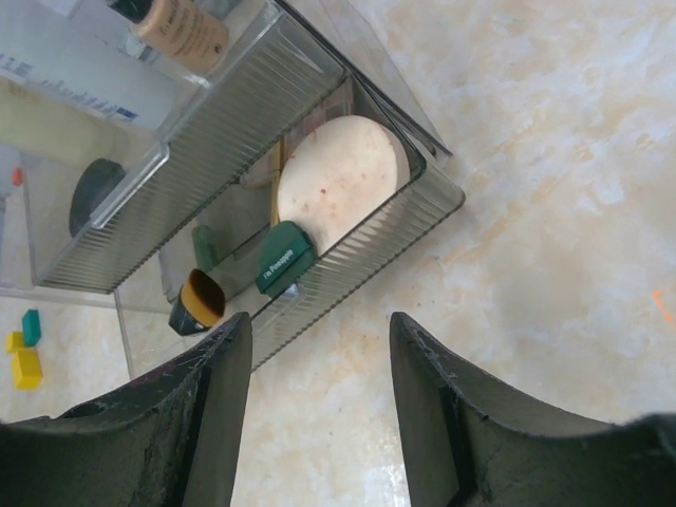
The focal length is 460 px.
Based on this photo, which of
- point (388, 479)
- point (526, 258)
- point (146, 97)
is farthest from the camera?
point (146, 97)

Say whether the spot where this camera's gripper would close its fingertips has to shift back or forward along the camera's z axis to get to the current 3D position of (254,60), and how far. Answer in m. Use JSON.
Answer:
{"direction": "forward", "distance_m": 0.056}

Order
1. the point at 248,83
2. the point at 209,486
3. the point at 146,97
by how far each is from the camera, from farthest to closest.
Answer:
the point at 146,97, the point at 248,83, the point at 209,486

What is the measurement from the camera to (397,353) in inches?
5.24

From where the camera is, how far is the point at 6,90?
0.29 m

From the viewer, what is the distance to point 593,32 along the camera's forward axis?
0.27m

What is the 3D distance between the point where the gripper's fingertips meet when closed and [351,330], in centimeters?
18.5

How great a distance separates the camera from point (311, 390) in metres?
0.34

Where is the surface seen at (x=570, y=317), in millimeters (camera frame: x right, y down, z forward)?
(126, 35, 247)

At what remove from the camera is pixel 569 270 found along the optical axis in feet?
0.82

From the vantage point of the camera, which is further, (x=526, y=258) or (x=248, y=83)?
(x=526, y=258)

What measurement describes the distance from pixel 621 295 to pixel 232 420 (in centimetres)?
21.1

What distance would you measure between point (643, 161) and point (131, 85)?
312 mm

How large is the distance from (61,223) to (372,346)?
0.727 ft

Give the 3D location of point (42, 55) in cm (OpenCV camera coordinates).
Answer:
(-17.2, -11.6, 26.2)

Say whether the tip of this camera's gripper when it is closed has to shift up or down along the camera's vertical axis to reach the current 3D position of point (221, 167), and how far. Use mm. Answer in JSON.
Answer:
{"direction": "up", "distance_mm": 69}

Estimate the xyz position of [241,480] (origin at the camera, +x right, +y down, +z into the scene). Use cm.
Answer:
(-7.8, 18.3, 36.6)

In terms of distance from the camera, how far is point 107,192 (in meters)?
0.25

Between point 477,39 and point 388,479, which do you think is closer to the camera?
point 388,479

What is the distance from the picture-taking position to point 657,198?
0.23 meters

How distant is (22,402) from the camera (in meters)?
0.64

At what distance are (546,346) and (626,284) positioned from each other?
0.169ft

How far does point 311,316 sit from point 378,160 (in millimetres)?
98

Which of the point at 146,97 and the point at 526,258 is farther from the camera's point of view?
the point at 146,97

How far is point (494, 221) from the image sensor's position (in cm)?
28.3

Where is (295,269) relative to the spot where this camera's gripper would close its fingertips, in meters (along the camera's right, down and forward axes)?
(-0.020, -0.012, 0.122)

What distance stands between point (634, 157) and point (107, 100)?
1.048 feet
